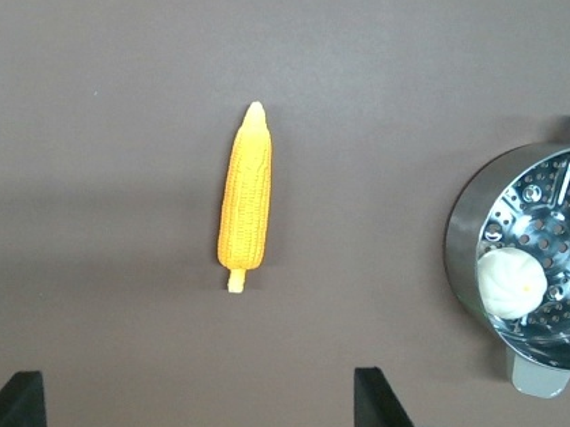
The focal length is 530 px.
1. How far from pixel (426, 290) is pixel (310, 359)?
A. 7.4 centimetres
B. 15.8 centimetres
B.
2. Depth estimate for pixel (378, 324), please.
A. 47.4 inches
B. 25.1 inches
B.
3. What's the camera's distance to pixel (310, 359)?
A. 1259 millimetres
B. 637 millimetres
B.
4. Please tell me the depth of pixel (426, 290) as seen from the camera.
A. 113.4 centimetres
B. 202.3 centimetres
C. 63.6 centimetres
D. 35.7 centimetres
C.
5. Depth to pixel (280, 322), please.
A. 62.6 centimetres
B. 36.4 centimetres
A.
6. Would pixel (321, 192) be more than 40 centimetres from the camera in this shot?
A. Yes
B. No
A.
